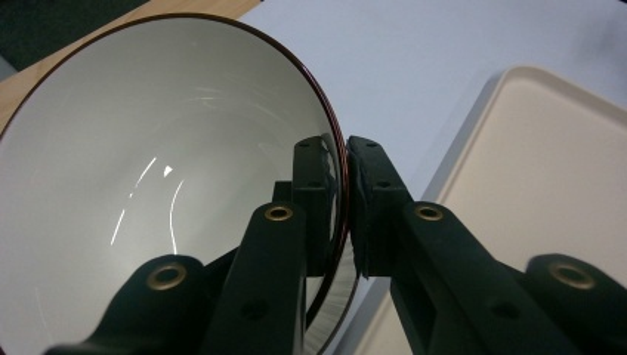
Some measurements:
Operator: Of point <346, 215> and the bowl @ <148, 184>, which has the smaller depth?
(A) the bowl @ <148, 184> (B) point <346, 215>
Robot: B
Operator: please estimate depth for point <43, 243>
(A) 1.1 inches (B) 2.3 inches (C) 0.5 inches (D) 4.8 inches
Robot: D
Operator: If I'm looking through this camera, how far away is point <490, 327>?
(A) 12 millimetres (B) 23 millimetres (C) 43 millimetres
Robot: C
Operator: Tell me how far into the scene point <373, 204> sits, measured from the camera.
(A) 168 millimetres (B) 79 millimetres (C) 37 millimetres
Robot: B
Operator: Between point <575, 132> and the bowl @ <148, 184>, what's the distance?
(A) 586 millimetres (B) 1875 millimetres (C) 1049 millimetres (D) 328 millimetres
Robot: D
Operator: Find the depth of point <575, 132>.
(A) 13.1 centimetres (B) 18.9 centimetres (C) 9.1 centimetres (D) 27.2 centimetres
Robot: D
